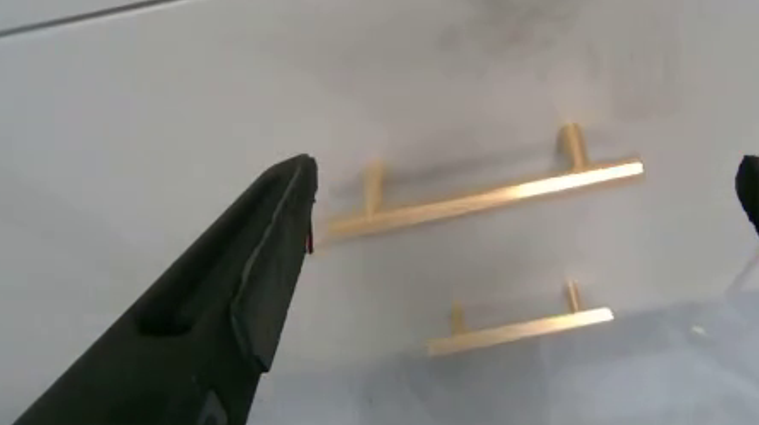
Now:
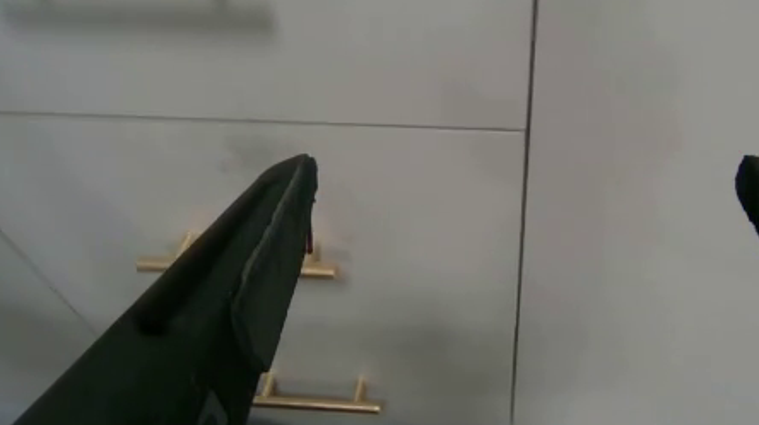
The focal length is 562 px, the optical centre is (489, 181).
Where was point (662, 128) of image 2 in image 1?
out of view
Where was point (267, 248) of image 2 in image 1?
on the gripper
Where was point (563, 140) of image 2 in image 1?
out of view
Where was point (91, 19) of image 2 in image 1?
out of view
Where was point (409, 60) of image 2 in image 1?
out of view
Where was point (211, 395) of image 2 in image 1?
on the gripper
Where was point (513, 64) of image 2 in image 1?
out of view
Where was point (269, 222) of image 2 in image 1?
on the gripper
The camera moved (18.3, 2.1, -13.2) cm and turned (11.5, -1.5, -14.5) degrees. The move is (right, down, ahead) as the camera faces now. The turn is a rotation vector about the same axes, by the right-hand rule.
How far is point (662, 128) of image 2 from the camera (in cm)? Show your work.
Same point in image 1: out of view, so can't triangulate
Depth by eye: about 31.4 cm
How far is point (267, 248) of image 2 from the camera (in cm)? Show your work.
Same point in image 1: it moves with the camera, so can't triangulate
Depth by eye: about 9.3 cm
